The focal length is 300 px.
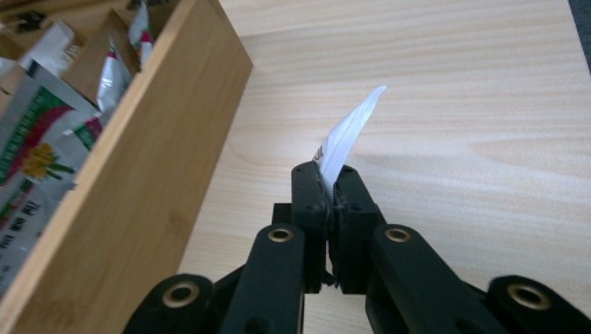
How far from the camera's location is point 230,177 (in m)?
0.207

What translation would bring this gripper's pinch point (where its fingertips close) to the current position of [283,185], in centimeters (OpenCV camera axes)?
(-1.6, 0.6, 7.9)

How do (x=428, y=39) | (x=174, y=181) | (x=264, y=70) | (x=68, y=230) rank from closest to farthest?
(x=68, y=230) < (x=174, y=181) < (x=428, y=39) < (x=264, y=70)

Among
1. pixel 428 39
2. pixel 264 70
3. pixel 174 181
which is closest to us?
pixel 174 181

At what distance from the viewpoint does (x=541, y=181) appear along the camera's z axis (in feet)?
0.483

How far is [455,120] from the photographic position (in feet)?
0.581

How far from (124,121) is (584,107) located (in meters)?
0.235

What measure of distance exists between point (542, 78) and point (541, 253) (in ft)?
0.339

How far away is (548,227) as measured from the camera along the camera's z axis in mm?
137

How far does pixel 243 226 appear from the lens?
7.32 inches

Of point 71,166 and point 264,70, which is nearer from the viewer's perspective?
point 71,166

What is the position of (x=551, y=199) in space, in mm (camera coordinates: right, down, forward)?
(121, 16, 142)

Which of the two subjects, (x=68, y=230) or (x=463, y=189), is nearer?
(x=68, y=230)

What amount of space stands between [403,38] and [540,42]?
0.082m

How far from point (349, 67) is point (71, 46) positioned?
224 mm

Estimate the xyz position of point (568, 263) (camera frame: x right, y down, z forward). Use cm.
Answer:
(11.7, 4.2, 12.9)

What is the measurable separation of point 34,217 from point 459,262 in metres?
0.231

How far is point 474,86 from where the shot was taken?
0.184m

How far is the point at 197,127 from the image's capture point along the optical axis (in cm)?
19.4

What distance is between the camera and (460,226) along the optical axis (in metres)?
0.149

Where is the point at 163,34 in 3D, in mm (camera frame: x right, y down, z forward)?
(-77, -78, 176)

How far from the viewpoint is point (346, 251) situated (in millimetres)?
73

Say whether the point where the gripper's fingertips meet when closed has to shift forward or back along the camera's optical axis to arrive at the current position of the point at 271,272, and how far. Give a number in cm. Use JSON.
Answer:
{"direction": "back", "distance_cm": 5.6}

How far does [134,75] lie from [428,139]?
0.202 metres

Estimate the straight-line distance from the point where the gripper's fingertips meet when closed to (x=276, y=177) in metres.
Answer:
0.086

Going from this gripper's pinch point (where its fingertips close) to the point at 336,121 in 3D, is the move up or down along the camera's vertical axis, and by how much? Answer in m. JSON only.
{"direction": "up", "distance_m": 0.037}

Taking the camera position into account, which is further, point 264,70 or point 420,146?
point 264,70
